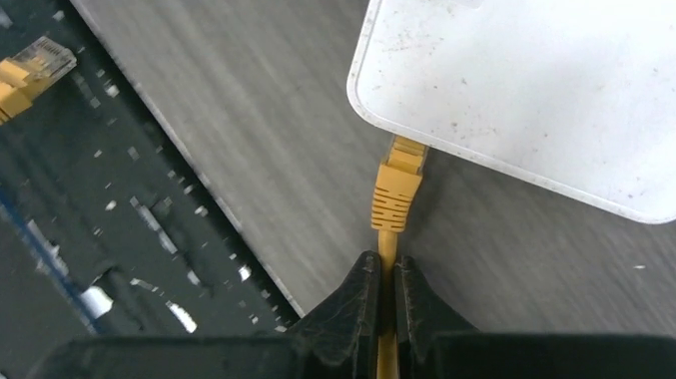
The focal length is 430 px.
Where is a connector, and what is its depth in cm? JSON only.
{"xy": [23, 76], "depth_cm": 14.0}
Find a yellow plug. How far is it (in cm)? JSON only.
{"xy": [399, 171], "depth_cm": 12.8}
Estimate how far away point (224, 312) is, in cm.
15.7
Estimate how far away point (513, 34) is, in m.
0.105
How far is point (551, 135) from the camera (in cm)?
11.3
